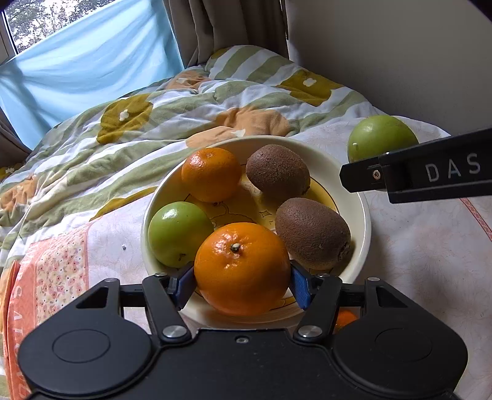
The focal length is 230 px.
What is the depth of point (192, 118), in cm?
66.0
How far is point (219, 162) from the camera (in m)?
0.209
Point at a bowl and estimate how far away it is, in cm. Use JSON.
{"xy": [248, 206], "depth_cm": 23.0}
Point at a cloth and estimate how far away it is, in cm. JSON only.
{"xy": [205, 27], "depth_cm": 80.4}
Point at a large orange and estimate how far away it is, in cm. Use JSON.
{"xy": [241, 263], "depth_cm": 11.7}
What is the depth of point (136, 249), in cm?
22.4
